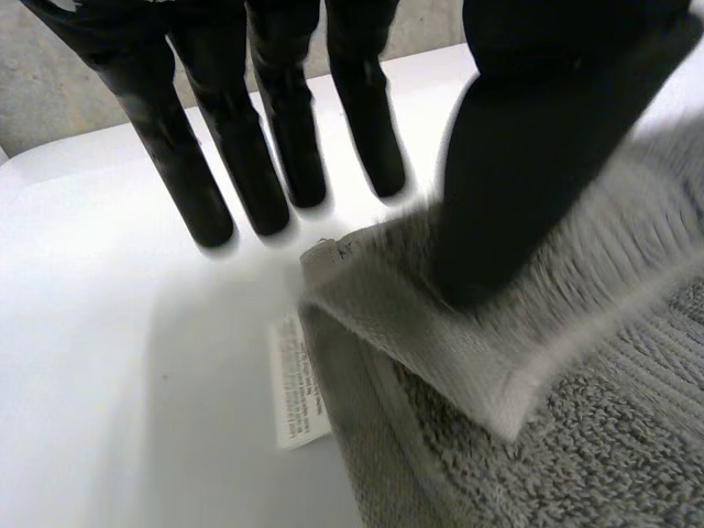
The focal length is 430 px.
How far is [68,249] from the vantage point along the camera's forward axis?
0.857 feet

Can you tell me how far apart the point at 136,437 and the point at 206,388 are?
0.026m

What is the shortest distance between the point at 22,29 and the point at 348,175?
420 millimetres

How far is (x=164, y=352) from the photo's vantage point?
0.172 m

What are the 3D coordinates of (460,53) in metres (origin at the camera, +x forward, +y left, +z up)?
(0.517, -0.129, 0.258)

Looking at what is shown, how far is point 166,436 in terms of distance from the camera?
140 millimetres

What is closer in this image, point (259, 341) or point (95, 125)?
point (259, 341)

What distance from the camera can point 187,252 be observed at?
23.4cm

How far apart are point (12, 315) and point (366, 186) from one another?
19.8 cm

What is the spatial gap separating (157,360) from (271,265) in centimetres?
6.6

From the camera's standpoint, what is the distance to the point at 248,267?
0.690ft

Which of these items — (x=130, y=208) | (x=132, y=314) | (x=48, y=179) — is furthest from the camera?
(x=48, y=179)

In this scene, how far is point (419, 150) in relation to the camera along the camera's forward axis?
29.3cm

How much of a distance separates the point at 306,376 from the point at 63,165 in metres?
0.395

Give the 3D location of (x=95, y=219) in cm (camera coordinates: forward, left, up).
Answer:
(29.1, 17.5, 3.3)

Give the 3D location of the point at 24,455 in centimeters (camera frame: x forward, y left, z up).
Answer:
(14.4, 11.0, -6.3)

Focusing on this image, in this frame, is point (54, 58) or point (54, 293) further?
point (54, 58)

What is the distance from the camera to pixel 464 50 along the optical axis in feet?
1.742

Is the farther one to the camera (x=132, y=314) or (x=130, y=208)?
(x=130, y=208)

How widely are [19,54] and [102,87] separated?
78 millimetres

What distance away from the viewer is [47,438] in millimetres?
148

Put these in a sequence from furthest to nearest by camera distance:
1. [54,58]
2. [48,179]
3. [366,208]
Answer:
[54,58] > [48,179] > [366,208]

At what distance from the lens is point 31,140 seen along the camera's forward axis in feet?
1.634
